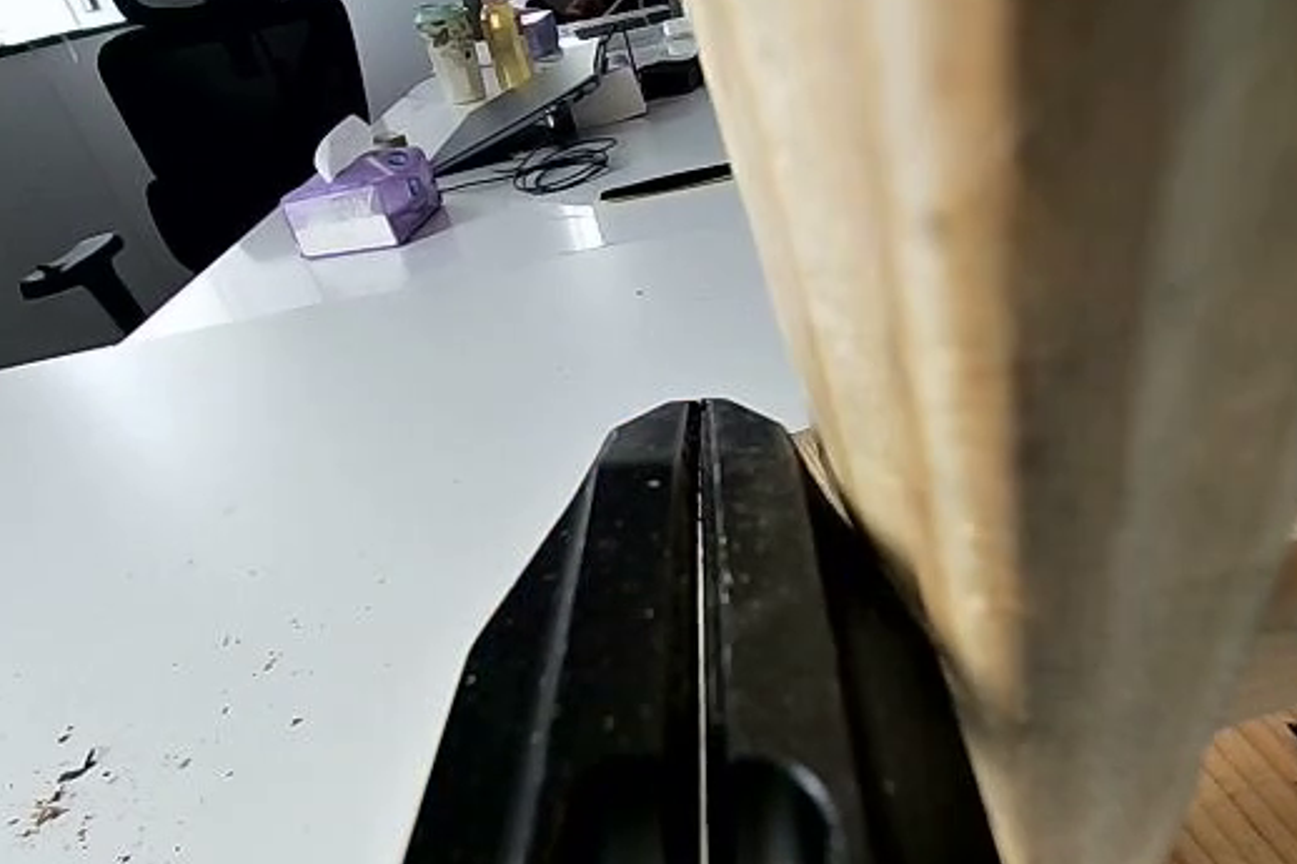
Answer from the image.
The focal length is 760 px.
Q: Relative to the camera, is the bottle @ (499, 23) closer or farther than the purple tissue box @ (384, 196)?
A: Farther
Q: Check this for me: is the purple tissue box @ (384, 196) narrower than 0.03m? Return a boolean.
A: False
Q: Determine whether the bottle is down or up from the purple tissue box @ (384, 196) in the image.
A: Up
